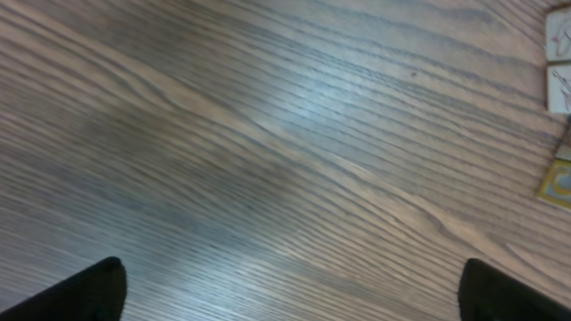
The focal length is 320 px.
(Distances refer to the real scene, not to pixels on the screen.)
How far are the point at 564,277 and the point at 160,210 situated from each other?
305mm

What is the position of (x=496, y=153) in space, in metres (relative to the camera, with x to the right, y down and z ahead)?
(0.143, -0.005, 0.216)

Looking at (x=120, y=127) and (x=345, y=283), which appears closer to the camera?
(x=120, y=127)

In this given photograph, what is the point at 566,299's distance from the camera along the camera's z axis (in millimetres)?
254

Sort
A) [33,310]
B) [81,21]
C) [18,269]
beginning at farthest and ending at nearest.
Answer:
[18,269]
[81,21]
[33,310]

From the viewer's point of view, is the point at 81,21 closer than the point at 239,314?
Yes

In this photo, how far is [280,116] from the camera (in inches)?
7.50

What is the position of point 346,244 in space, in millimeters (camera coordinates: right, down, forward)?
(41, 57, 215)

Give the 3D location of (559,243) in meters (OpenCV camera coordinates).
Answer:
(0.208, 0.064, 0.241)

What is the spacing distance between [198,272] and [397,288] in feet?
0.456

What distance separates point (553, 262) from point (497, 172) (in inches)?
3.79

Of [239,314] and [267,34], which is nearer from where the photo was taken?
[267,34]

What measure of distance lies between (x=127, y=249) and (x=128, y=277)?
4.72 inches

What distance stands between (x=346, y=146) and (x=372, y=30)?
0.069 m

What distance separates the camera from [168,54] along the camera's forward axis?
17.5 centimetres

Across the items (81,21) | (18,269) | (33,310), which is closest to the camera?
(33,310)

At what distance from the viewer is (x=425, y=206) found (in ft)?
0.713

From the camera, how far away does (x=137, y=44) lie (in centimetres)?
17.2

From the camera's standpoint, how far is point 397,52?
0.192 m

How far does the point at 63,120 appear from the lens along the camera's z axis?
17.5 cm

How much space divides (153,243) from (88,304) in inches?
5.15

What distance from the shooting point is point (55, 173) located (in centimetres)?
18.0

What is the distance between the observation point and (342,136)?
198 mm
